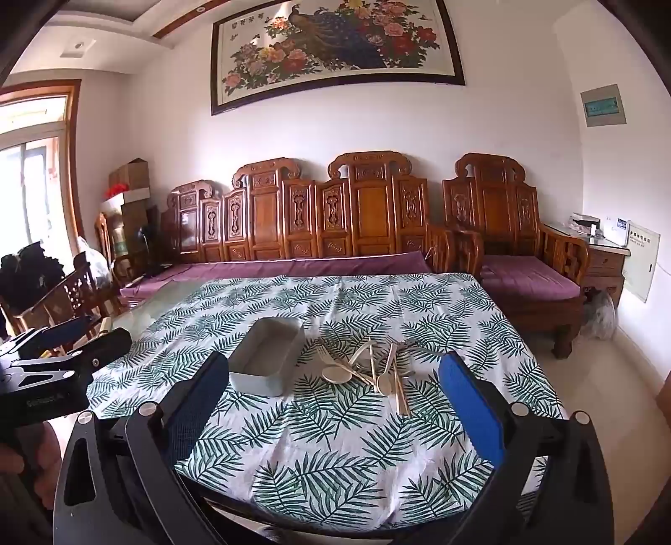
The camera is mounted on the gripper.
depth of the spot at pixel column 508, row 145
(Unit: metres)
That's 1.240 m.
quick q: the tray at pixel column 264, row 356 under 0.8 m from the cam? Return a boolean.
True
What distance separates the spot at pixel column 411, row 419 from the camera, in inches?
The depth is 14.4 in.
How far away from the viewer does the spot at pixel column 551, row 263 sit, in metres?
The camera is 1.135 m from the spot at pixel column 551, row 263.
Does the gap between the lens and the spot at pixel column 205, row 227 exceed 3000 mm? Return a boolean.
False
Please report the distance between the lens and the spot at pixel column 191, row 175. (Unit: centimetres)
Close to 170.8 cm.
